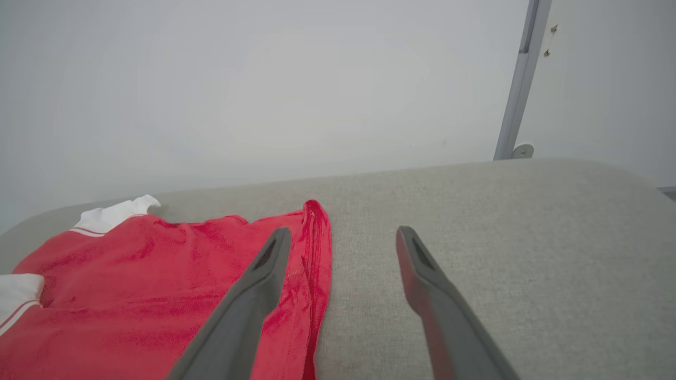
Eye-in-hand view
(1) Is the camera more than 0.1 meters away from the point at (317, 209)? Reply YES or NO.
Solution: YES
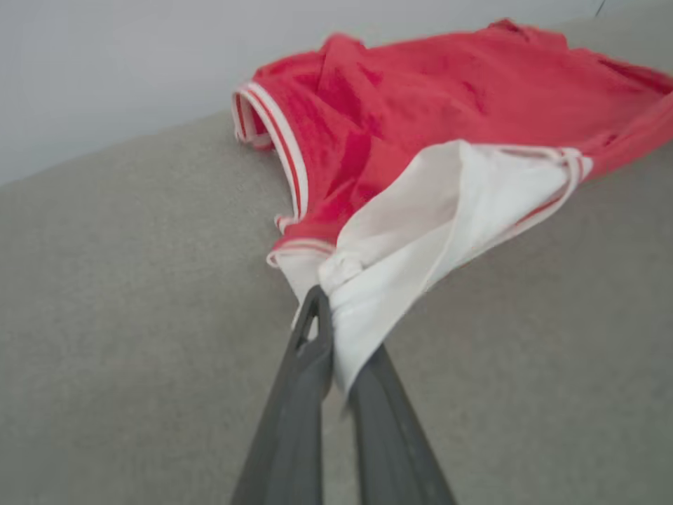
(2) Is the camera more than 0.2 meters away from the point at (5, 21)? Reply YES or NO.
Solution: YES
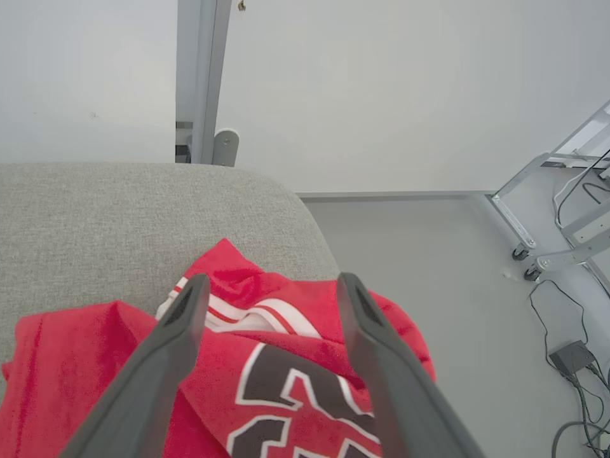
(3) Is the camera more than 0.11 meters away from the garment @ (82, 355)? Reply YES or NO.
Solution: YES
